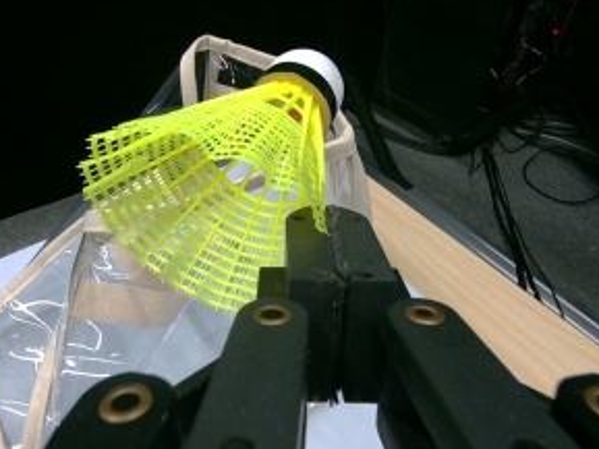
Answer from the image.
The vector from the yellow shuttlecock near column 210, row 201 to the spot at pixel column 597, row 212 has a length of 1.59 m.
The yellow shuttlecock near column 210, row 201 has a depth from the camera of 0.16 m.
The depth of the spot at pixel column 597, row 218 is 1.40 m.
